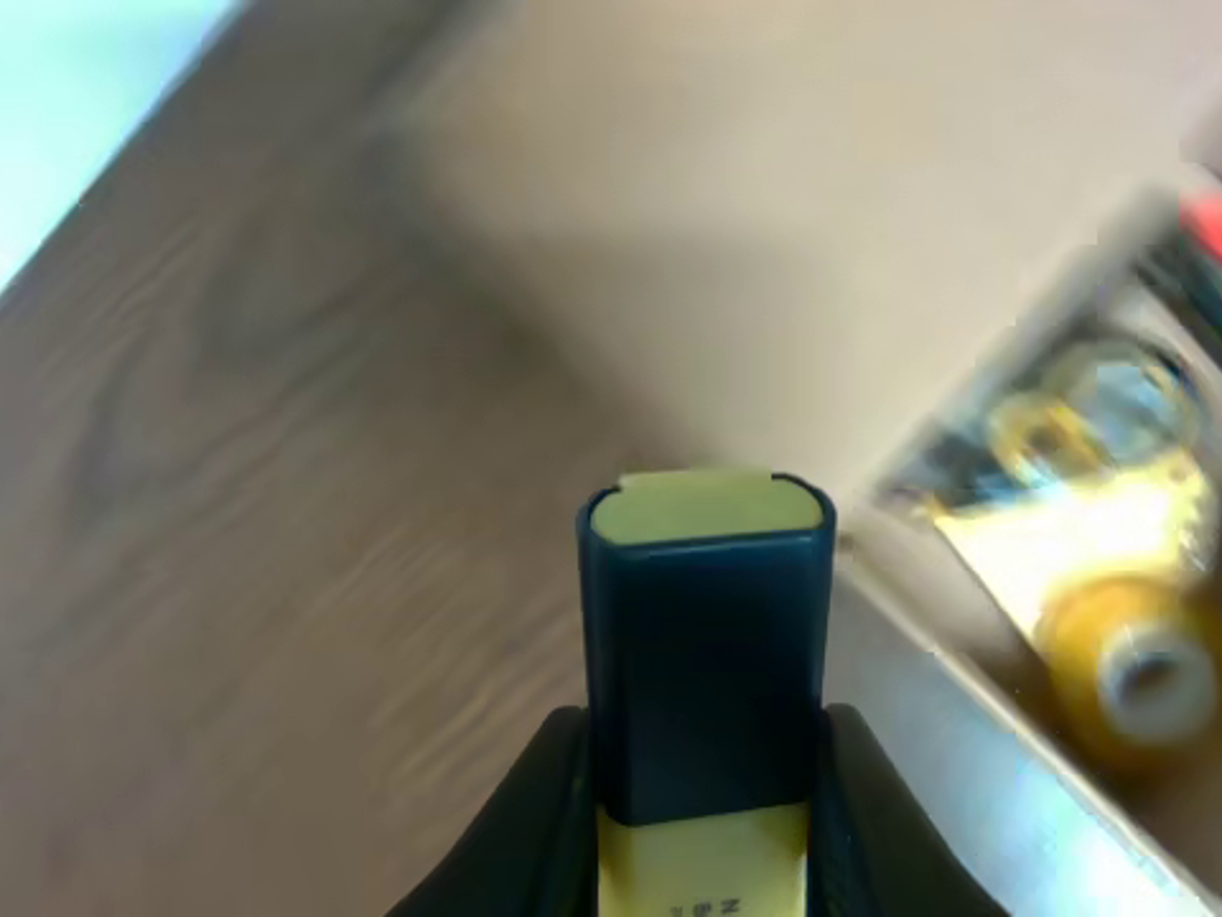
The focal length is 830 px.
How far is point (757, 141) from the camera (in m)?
0.318
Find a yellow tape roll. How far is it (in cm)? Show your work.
Pixel: (1139, 648)
Opposite edges: (1101, 578), (1190, 756)
Size in the image = √((1190 - 1101)² + (756 - 578)²) = 199 px
True size ≈ 6.8 cm
Distance = focal length · true size / size in the image = 830 · 6.8 / 199 = 28.4 cm
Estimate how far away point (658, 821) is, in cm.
8.2
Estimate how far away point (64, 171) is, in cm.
36.1
